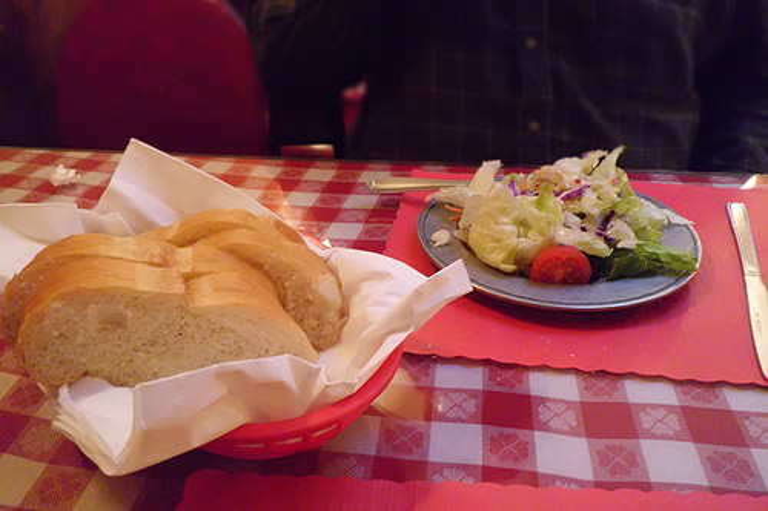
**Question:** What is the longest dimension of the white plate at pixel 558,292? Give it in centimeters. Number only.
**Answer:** 15.4

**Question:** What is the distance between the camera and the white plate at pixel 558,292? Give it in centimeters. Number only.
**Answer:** 46.6

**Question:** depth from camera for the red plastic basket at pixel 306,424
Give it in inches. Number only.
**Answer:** 13.7

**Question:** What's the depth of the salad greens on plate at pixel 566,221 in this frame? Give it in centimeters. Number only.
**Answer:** 51.5

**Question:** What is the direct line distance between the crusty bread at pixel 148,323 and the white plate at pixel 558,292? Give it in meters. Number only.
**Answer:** 0.235

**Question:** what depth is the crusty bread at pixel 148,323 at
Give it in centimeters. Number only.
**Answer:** 36.2

